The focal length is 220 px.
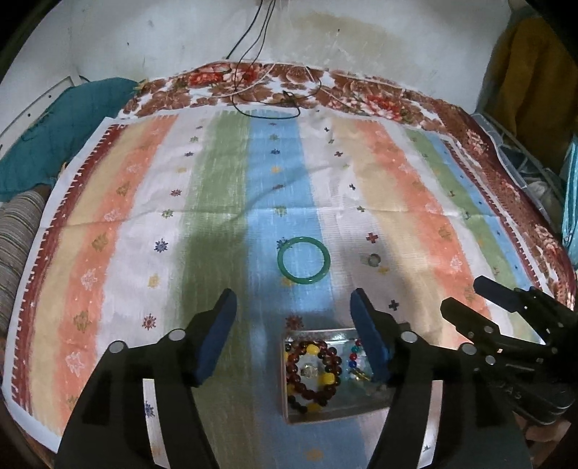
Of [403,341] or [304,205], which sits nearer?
[403,341]

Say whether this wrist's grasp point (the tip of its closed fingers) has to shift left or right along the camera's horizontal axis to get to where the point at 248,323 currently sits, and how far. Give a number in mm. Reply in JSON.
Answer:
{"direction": "left", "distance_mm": 53}

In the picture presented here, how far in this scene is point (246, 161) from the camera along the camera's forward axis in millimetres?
421

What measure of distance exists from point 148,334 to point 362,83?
3.312 ft

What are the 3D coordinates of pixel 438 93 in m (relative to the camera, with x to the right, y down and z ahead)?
(0.743, -0.741, 0.770)

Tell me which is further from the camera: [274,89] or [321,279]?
[274,89]

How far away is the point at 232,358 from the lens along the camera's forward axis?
0.721 ft

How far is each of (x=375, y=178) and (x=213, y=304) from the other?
1.295ft

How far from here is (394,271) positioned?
1.036 ft

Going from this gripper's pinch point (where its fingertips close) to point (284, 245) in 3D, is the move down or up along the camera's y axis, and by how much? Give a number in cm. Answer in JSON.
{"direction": "up", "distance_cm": 2.4}

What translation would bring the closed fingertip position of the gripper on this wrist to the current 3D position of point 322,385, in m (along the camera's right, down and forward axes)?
(0.034, 0.136, 0.083)

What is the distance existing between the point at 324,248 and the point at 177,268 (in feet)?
0.702

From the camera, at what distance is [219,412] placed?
17.7cm

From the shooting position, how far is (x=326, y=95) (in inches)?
25.90

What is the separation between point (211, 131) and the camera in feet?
1.556

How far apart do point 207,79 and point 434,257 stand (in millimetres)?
901

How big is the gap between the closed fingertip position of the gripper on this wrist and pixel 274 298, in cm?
15.3

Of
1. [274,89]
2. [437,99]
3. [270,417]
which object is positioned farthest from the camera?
[437,99]

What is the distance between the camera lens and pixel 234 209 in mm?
350

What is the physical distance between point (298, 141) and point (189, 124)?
29.7cm

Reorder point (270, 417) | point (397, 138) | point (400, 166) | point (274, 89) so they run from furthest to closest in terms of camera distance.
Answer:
point (274, 89) → point (397, 138) → point (400, 166) → point (270, 417)

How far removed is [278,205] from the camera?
1.186ft

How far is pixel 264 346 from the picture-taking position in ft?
0.775

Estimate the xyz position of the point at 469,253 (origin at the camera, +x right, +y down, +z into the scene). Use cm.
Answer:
(37.9, 3.4, 36.5)

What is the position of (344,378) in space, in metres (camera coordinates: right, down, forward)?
(0.061, 0.167, 0.221)

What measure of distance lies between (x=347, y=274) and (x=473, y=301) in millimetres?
265

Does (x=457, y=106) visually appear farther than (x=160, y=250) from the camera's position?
Yes
